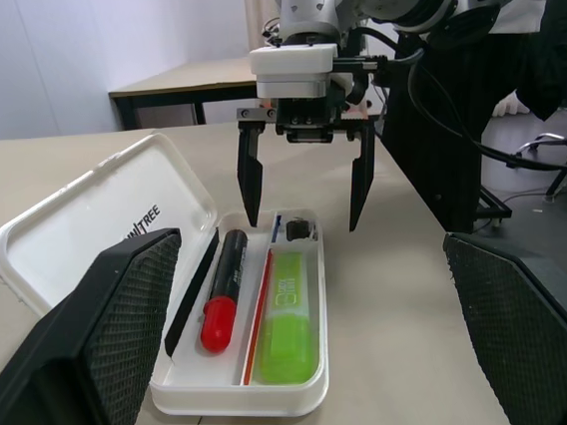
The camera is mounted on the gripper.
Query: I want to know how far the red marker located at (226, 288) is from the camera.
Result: 249mm
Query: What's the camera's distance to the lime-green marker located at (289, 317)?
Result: 218mm
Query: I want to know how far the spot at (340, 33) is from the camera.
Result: 274mm
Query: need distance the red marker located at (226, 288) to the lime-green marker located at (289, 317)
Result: 52mm
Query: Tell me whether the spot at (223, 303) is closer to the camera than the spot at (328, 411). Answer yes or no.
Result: no
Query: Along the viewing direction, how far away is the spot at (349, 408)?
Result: 181mm
